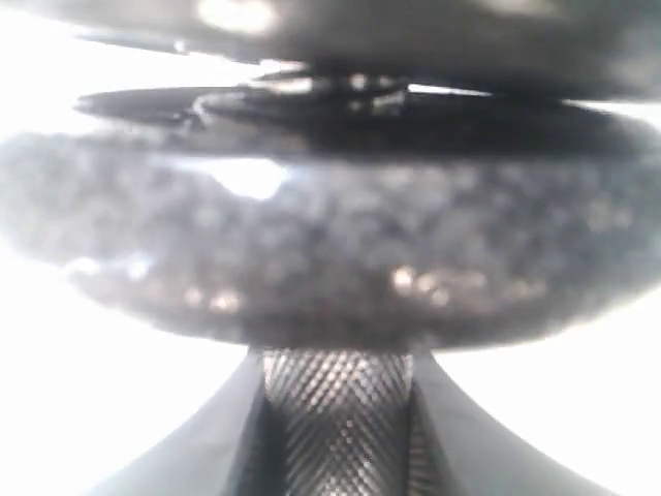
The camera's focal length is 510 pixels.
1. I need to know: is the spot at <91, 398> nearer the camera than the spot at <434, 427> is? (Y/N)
N
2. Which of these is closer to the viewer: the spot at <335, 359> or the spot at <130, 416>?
the spot at <335, 359>
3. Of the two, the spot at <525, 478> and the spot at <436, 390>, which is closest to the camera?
The spot at <525, 478> is closest.
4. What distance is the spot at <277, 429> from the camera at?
About 8.1 cm.
